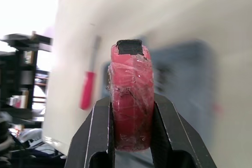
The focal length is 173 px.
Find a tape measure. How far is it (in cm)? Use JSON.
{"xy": [131, 72], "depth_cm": 7.2}
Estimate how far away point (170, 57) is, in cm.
19.0
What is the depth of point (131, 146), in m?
0.07
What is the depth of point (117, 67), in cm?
7.4
